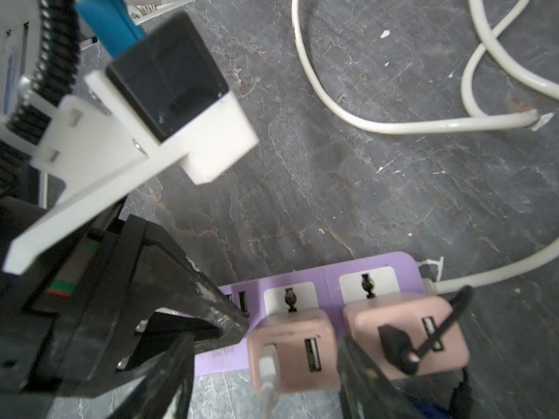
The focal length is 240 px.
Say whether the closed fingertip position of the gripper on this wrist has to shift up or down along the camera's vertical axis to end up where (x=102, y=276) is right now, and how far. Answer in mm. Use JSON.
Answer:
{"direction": "up", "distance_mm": 27}

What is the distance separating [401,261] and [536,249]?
4.17 inches

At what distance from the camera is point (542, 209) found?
0.571ft

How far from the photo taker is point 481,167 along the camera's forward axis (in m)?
0.186

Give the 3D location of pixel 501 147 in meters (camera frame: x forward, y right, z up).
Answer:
(0.188, 0.169, 0.044)

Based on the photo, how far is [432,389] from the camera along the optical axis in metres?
0.154

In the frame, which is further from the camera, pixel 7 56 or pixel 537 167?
pixel 7 56

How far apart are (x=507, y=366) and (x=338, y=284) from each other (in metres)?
0.118

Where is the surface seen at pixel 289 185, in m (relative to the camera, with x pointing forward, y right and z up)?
(0.202, 0.008, 0.019)

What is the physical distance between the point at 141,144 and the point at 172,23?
0.035m

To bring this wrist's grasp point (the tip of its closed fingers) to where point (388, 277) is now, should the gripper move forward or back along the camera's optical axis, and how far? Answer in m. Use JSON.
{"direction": "forward", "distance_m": 0.044}

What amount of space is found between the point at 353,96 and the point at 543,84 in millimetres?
138

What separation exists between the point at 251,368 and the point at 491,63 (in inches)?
11.12

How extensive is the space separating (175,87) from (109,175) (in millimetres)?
35

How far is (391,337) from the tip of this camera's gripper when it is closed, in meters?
0.047

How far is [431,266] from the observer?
173 mm

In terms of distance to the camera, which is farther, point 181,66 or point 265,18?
point 265,18

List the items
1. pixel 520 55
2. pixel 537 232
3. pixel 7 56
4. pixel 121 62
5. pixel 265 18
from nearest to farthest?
pixel 121 62, pixel 537 232, pixel 520 55, pixel 265 18, pixel 7 56

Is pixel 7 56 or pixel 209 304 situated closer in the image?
pixel 209 304

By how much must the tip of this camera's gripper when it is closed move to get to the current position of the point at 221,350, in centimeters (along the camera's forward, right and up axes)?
(5.1, -3.3, -3.2)

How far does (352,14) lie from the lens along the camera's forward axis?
0.242m

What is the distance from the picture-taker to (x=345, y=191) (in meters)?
0.195

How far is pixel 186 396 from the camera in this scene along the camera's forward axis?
7.5cm

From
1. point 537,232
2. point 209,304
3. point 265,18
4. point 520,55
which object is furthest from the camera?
point 265,18

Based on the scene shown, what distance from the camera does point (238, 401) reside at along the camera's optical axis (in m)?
0.164

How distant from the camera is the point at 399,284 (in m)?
0.137

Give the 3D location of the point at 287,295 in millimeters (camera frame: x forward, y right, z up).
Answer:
(144, 4, -49)
